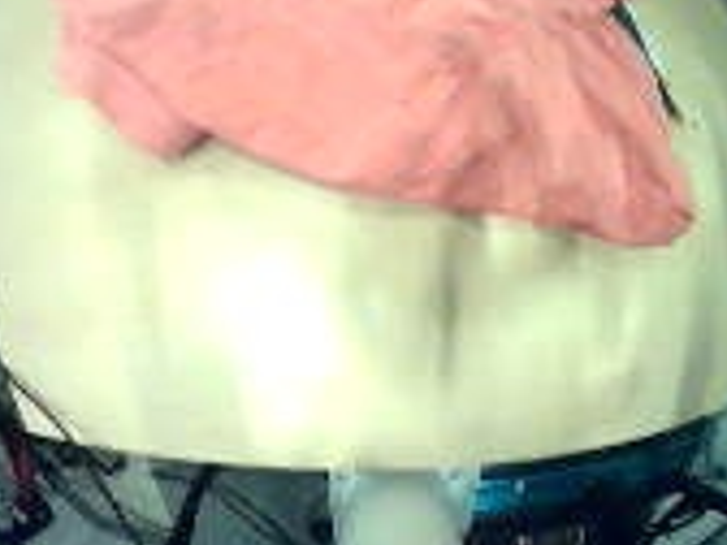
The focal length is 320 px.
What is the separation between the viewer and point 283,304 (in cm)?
20.0

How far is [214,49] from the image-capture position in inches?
6.62

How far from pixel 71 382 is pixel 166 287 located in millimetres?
163

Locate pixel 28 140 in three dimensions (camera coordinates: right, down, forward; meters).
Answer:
(-0.283, -0.140, 0.182)

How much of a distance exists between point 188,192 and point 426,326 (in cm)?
17.5

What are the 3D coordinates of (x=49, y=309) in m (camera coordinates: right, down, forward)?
(-0.277, 0.022, 0.201)

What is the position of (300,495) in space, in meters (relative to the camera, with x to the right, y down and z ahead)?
(-0.070, 0.302, 0.370)

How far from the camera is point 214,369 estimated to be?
0.677 feet

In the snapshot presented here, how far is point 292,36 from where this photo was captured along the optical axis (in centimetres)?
17.1

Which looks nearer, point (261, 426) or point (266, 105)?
point (266, 105)

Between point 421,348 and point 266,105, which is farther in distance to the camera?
point 421,348

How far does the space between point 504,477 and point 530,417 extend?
106 millimetres

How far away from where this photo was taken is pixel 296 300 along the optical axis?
0.656 feet

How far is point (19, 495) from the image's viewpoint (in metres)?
0.508

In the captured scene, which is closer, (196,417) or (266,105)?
(266,105)

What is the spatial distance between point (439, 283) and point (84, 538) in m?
2.253

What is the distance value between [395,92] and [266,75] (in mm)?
74

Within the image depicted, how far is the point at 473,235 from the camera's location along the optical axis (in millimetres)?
196

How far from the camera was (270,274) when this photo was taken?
7.79 inches

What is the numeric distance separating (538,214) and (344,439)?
0.188 metres

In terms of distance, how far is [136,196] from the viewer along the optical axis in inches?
7.50
